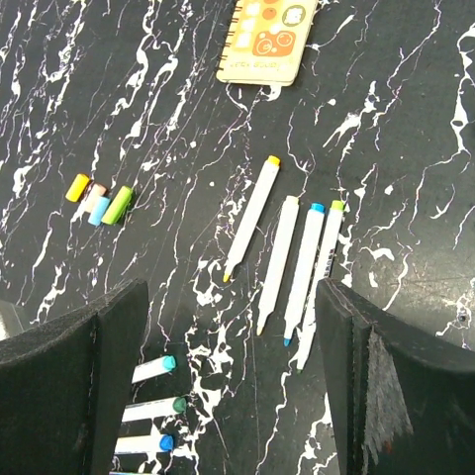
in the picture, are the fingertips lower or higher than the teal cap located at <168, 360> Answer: In the picture, the fingertips appear higher than the teal cap located at <168, 360>.
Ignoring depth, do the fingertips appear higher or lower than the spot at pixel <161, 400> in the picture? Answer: In the picture, the fingertips appear higher than the spot at pixel <161, 400>.
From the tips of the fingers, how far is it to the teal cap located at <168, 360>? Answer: Around 8.4 inches, I'd say.
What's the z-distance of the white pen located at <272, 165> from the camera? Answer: Roughly 12.7 inches.
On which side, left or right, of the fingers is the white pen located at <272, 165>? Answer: Right, no doubt.
